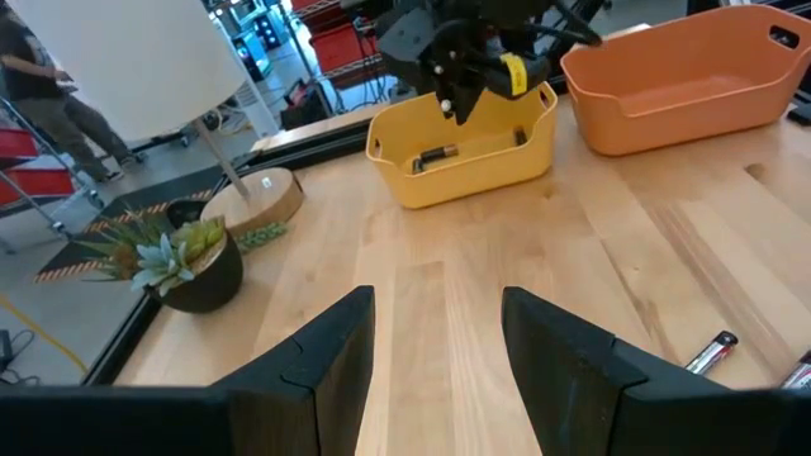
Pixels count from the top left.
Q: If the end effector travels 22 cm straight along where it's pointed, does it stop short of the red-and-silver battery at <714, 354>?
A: No.
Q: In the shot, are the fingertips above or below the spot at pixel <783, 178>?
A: The fingertips appear below the spot at pixel <783, 178> in the shot.
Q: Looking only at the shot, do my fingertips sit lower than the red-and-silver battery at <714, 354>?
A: No.
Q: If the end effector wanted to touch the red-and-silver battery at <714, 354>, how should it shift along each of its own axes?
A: In the end effector's own frame, reaching the red-and-silver battery at <714, 354> takes a move of 179 mm to the right, 102 mm down and 115 mm forward.
